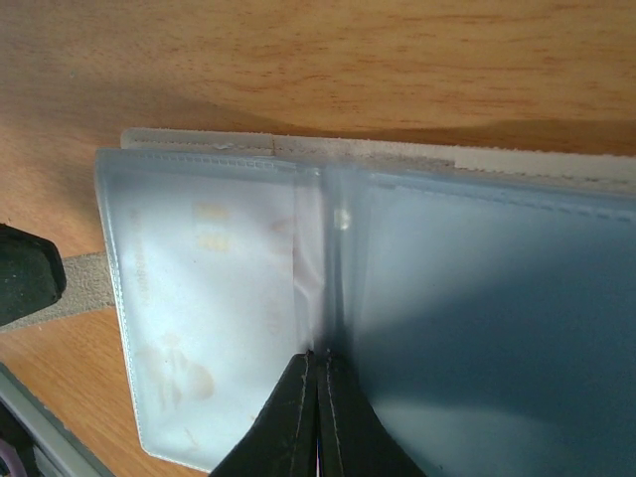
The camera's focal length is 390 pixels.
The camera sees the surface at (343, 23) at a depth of 7.5 cm.
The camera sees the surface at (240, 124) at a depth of 9.6 cm.
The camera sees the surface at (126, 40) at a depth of 11.3 cm.
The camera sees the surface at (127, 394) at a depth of 17.4 cm.
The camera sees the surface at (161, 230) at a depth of 11.4 cm.
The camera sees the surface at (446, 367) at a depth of 8.2 cm.
